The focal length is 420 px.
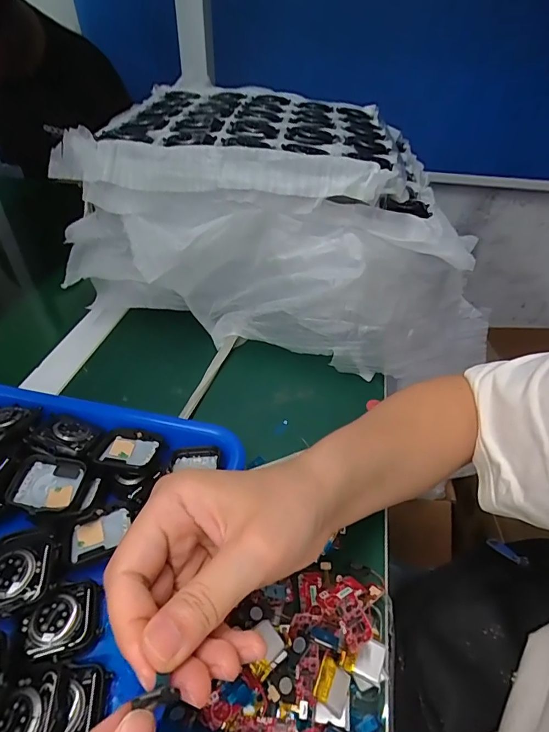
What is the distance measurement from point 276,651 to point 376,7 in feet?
1.459

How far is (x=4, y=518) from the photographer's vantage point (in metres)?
0.268

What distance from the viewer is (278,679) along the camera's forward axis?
0.702 feet

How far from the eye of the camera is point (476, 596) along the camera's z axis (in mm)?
333

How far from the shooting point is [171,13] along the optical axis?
0.577m

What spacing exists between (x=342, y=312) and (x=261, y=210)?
11.4cm

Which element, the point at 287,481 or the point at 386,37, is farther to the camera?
the point at 386,37

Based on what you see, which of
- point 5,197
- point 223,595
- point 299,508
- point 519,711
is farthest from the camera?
point 5,197

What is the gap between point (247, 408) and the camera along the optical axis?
14.97 inches

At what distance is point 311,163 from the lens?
0.345 meters

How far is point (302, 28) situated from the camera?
0.485 meters

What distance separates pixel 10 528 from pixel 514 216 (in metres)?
1.081

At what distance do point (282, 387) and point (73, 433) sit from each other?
0.180m

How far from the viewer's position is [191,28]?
0.575 m

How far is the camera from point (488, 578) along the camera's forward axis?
0.347 m

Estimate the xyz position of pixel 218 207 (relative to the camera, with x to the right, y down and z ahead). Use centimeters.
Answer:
(-4.9, -13.9, 36.6)

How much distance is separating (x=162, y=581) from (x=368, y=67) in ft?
1.622

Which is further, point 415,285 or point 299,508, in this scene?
point 415,285

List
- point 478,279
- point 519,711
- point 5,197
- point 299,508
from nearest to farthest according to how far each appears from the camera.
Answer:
1. point 299,508
2. point 519,711
3. point 5,197
4. point 478,279

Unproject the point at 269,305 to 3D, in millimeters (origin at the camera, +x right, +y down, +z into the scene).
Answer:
(-4, -57, 393)

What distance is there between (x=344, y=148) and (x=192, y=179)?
14.1 cm

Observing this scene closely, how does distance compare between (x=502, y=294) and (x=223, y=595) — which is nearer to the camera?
(x=223, y=595)

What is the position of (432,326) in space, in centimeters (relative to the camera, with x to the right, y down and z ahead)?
(15.7, -3.9, 41.3)
